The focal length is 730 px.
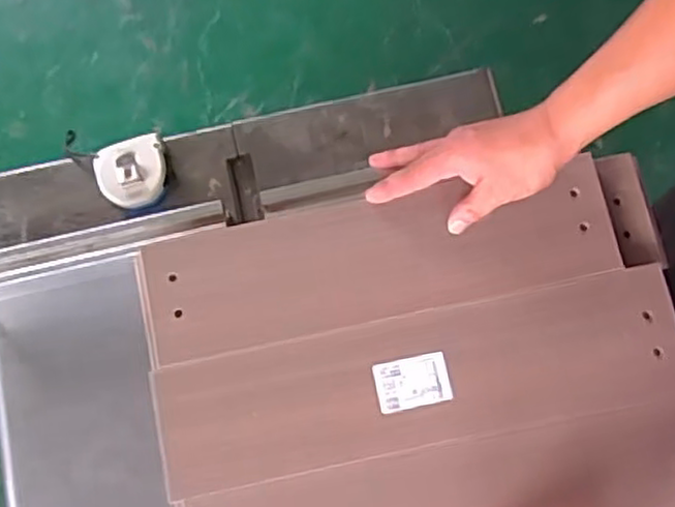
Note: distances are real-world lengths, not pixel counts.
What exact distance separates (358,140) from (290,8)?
1.313 metres

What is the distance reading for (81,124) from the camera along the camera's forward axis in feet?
5.770

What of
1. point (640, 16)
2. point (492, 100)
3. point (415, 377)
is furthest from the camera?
point (492, 100)

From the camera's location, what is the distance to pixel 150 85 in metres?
1.797

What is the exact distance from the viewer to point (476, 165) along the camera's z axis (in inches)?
23.70

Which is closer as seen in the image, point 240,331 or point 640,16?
point 640,16

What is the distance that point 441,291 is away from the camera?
0.642 m

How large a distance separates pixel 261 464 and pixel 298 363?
8.9 centimetres

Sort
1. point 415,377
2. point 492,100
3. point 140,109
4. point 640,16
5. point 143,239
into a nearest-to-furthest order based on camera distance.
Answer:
point 640,16
point 415,377
point 143,239
point 492,100
point 140,109

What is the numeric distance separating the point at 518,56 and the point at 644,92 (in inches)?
54.72

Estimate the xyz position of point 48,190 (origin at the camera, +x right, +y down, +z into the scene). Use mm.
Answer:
(-303, -66, 772)

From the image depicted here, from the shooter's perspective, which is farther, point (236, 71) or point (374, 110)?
point (236, 71)

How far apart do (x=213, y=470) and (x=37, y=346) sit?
0.799ft

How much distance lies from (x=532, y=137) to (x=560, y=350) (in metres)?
0.185

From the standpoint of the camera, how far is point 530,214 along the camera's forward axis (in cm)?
65.6

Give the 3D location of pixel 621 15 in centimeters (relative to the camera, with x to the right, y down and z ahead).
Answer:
(73.8, -61.9, 185.9)

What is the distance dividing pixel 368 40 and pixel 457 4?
10.67 inches

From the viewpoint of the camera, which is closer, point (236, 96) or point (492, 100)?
point (492, 100)

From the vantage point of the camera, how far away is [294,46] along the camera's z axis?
6.213 ft

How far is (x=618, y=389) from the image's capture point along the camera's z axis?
60.6 centimetres

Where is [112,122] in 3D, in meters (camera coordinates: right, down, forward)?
(-0.543, -0.315, 1.768)

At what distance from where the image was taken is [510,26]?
6.218 ft

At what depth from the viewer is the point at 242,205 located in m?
0.760
